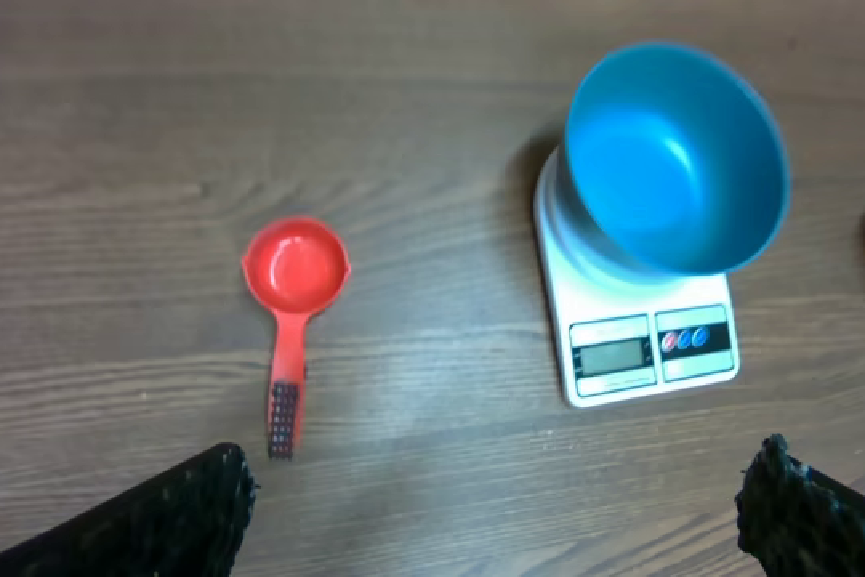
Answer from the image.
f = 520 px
Say someone nudges the white scale seen at (644,326) straight away from the middle of the picture. Would it slide left or right?
Answer: right
From the camera's view, to which side is the display displaced from the gripper, left or right?
Answer: right
Suppose the image were accidentally flipped left-to-right. On which side of centre would the display then be, right or left?
Answer: left
Was the camera aimed too far left to have the white scale seen at (644,326) centred?
Answer: yes
